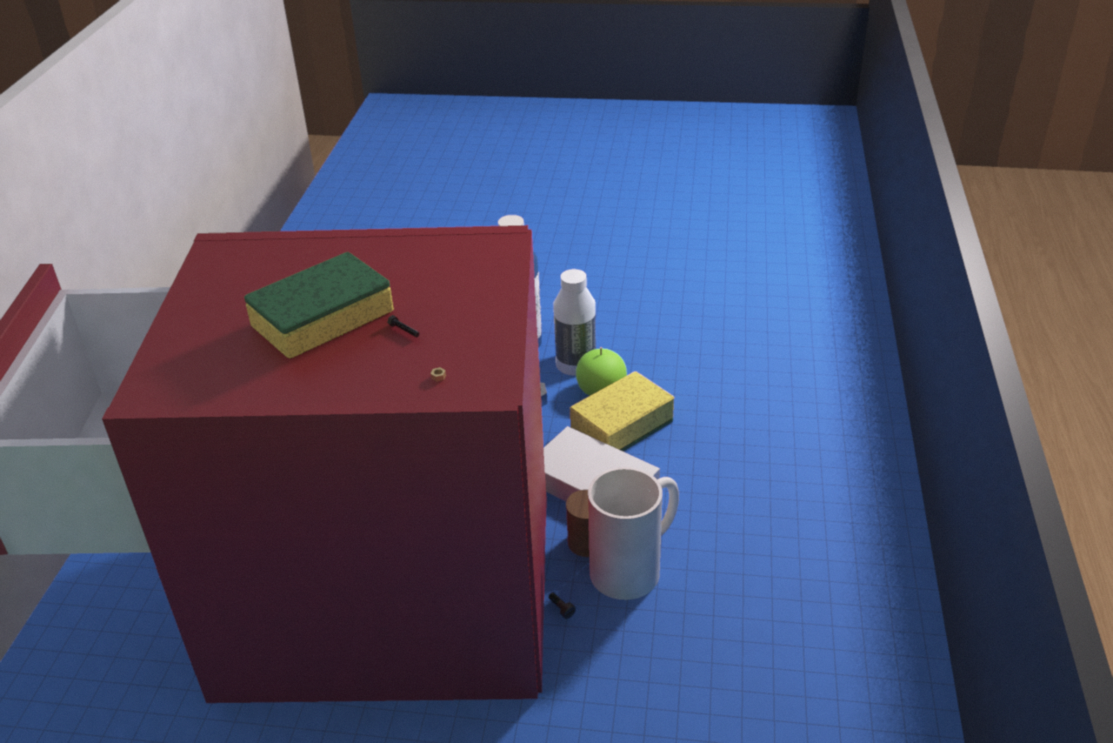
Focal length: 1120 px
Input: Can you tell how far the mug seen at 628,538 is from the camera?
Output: 1036 mm.
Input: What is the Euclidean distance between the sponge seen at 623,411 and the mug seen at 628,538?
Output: 244 mm.
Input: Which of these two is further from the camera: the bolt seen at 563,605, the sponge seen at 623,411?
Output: The sponge.
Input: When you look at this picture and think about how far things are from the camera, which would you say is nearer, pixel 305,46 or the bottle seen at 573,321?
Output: The bottle seen at 573,321.
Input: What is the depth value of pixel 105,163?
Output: 1450 mm.
